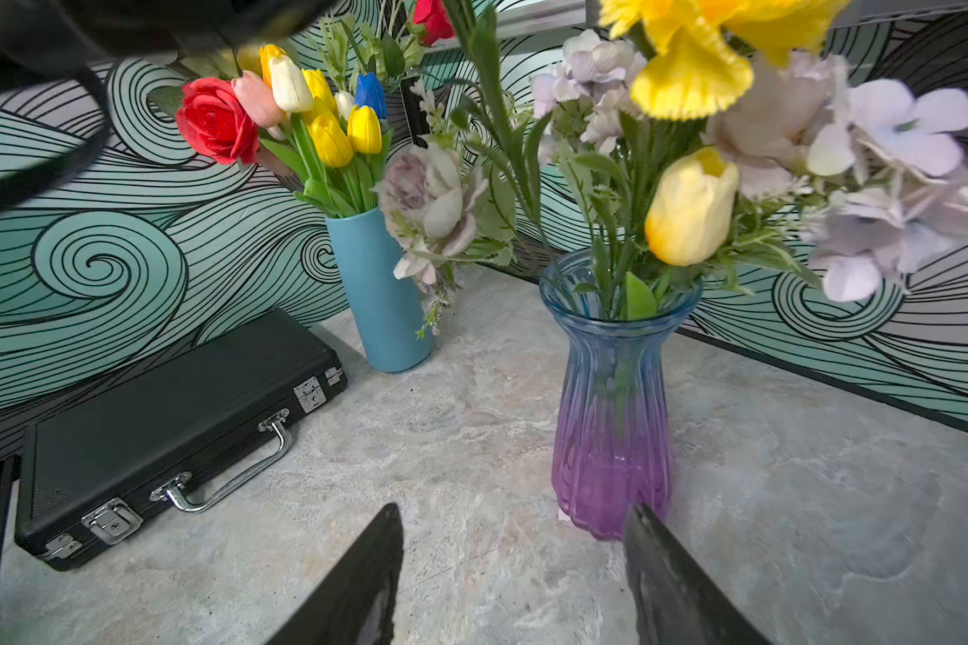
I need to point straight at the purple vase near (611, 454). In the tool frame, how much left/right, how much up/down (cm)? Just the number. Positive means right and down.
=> (7.6, 11.8)
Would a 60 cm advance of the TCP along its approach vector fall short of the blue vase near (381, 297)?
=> Nope
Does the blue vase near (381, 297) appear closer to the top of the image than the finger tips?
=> Yep
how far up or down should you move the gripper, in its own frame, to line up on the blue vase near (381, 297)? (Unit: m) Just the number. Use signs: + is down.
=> 0.102
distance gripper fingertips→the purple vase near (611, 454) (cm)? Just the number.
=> 19.7
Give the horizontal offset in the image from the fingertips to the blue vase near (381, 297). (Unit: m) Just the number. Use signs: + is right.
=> -0.169
